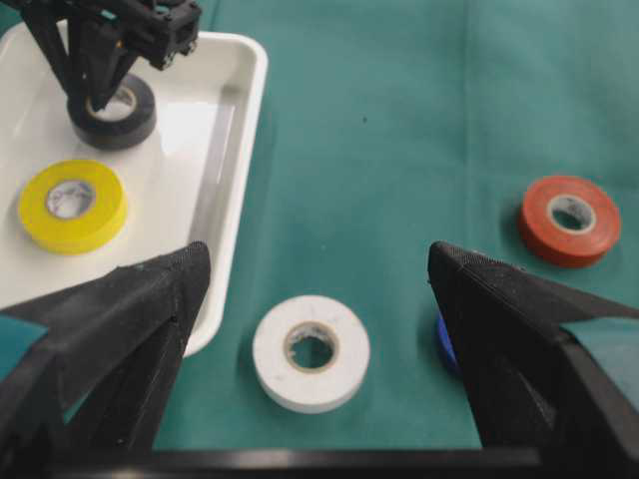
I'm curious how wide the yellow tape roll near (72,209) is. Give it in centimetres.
7.3
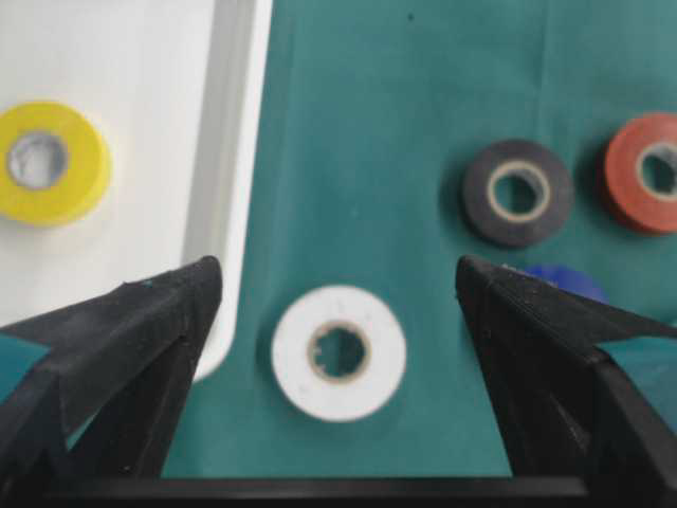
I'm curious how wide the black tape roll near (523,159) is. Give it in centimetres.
6.6
